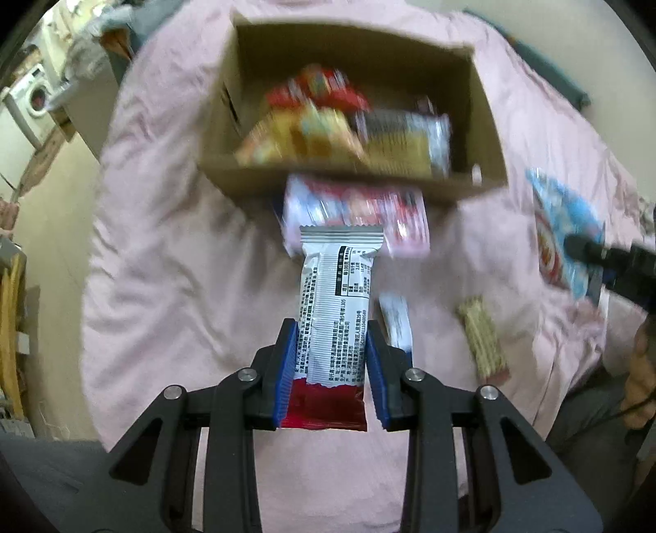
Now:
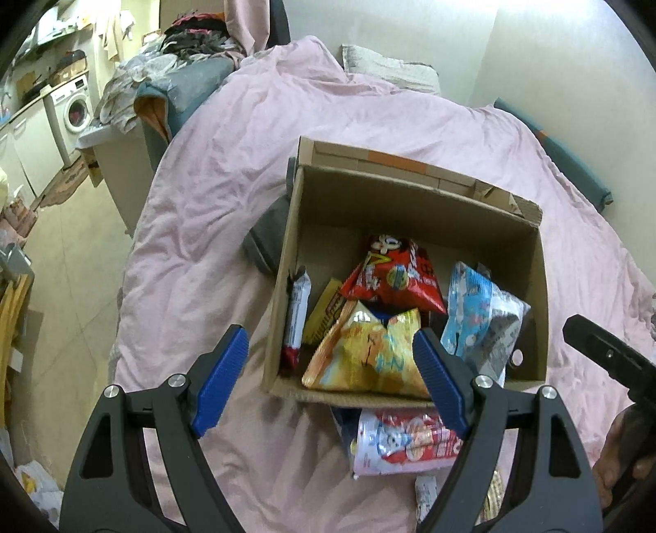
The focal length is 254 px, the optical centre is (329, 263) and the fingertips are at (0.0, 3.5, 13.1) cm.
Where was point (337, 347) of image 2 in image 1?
[268, 130]
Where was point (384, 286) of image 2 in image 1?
[308, 95]
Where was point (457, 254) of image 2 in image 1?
[393, 92]
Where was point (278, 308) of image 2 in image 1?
[212, 108]
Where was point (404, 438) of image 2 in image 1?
[339, 205]
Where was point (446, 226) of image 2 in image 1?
[373, 61]
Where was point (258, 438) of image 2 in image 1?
[205, 250]
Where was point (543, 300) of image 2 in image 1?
[488, 120]
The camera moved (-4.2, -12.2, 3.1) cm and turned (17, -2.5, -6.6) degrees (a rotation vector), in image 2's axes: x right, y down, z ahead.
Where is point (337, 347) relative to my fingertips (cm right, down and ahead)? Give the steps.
Match in image 1: (268, 130)
Lens distortion: too large to triangulate
Estimated depth ≈ 19.3 cm
Right of the camera ≈ 0.6 cm
Down from the camera ≈ 6.7 cm
Offset = (right, down, depth) − fingertips = (0.6, 6.7, 19.3) − (0.0, 3.5, 13.1) = (0.6, 3.2, 6.2) cm
Would the fingertips close on that exact spot? no
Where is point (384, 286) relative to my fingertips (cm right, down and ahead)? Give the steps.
Match in image 1: (308, 95)
Lens distortion: too large to triangulate
Estimated depth ≈ 23.1 cm
Right of the camera = (x − centre x) × depth / focal length = (384 − 329) × 23.1 / 254 = 5.0 cm
Down from the camera = (y − centre y) × depth / focal length = (286 − 263) × 23.1 / 254 = 2.1 cm
Offset = (right, down, depth) − fingertips = (5.0, 2.1, 23.1) − (0.0, 3.5, 13.1) = (5.0, -1.4, 10.0) cm
Would the fingertips close on that exact spot? no
